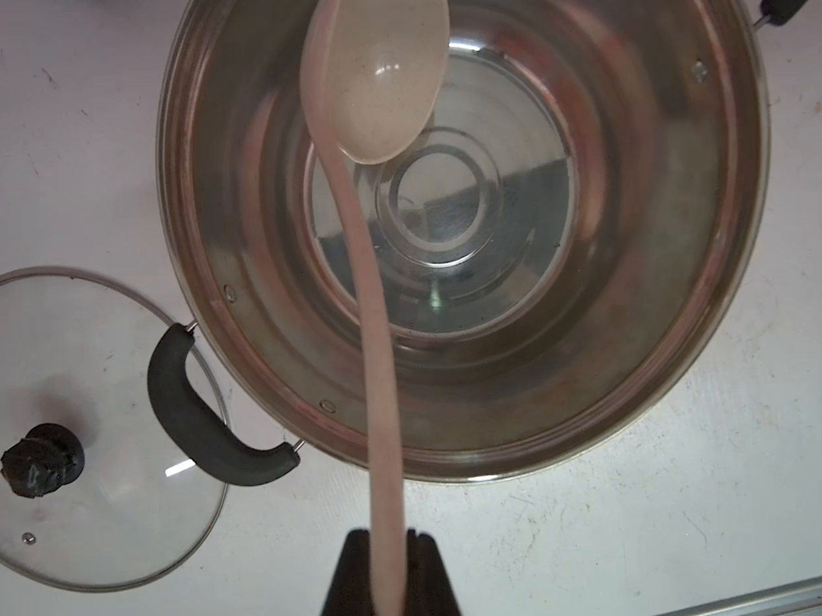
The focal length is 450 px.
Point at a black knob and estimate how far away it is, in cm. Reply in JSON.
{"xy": [43, 461], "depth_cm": 30.2}
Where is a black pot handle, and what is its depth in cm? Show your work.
Location: (239, 464)
Edge pixels: (152, 354), (267, 482)
Size in pixels = sqrt((267 - 152)^2 + (482 - 354)^2) = 172 px
True size: about 7.8 cm
Depth = focal length * true size / size in pixels = 450 * 7.8 / 172 = 20.4 cm
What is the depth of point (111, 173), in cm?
31.5
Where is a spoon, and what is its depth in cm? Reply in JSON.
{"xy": [376, 49], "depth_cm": 22.2}
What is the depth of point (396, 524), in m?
0.09
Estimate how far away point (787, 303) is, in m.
0.32
